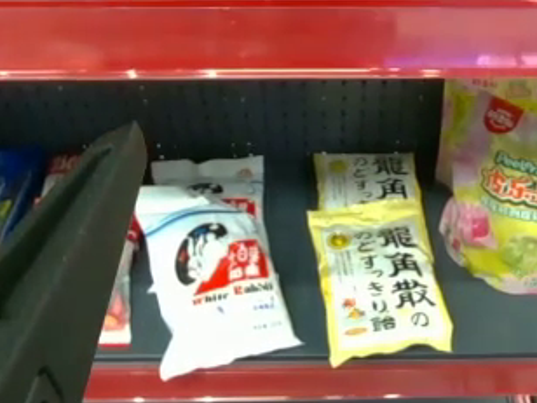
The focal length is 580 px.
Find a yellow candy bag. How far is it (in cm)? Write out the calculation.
Pixel: (384, 300)
Endpoints: (321, 290), (433, 273)
Size in the image = √((433 − 321)² + (290 − 273)²) = 113 px
Physical size ≈ 11.6 cm
Distance from the camera = focal length × physical size ÷ size in the image = 580 × 11.6 ÷ 113 = 59.5 cm
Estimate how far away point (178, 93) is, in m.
0.652
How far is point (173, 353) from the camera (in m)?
0.519
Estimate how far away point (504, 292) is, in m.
0.605
